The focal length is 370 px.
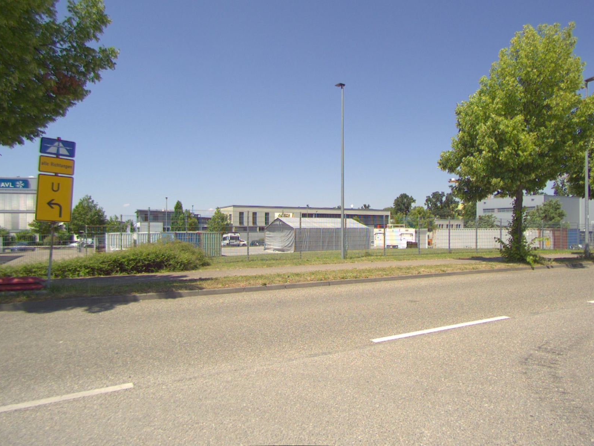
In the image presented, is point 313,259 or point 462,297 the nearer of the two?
point 462,297

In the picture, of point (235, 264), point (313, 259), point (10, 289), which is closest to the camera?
point (10, 289)

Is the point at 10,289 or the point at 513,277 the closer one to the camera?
the point at 10,289

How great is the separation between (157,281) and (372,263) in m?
7.23

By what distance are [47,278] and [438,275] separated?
34.4 ft

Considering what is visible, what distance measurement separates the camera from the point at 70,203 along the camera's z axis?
7.35 m

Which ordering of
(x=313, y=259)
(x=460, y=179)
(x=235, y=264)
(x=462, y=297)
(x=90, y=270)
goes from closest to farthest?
(x=462, y=297) < (x=90, y=270) < (x=235, y=264) < (x=313, y=259) < (x=460, y=179)

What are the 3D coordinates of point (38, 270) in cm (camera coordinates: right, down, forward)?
(-702, 123, 988)

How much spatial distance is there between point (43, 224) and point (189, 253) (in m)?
65.5

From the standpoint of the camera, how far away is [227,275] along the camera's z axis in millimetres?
8819

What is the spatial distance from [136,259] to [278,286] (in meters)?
5.40

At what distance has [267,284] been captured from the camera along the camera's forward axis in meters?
8.29

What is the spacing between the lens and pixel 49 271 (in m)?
10.1

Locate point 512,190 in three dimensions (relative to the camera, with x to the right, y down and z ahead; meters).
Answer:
(8.75, -1.26, 14.87)

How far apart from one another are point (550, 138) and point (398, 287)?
10077 millimetres

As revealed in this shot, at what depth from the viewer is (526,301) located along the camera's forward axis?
23.6 feet

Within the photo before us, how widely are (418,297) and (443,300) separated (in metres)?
0.46

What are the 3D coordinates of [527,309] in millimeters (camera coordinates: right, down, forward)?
(4174, 1510, 6645)

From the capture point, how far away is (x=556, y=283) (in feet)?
31.4

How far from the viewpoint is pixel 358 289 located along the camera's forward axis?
8.17 m

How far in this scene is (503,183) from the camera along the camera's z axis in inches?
534

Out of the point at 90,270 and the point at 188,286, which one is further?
the point at 90,270

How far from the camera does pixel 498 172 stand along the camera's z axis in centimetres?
1330
